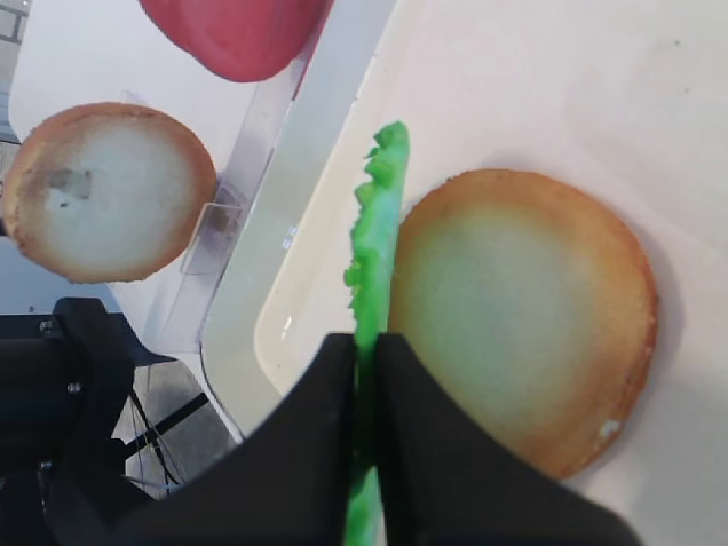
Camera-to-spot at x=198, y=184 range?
About 285mm

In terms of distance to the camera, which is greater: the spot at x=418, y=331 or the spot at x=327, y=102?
The spot at x=327, y=102

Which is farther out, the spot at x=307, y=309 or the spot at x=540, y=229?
The spot at x=307, y=309

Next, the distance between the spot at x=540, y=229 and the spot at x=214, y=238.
About 171mm

